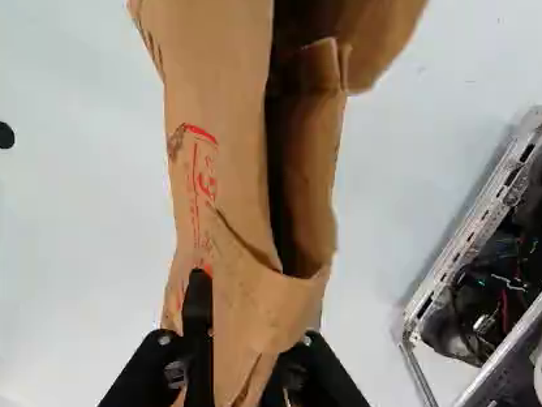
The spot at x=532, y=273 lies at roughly 0.598 m from the camera.
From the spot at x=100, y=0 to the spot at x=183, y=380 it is 0.818 m.
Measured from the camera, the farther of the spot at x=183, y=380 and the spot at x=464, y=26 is the spot at x=464, y=26.
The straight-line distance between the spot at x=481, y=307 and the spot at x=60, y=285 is 1.055 m.
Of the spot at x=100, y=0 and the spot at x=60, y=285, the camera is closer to the spot at x=100, y=0.
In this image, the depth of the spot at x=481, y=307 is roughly 0.641 m.
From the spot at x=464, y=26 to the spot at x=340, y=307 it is 0.661 m.
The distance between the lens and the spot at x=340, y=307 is 0.817 m.
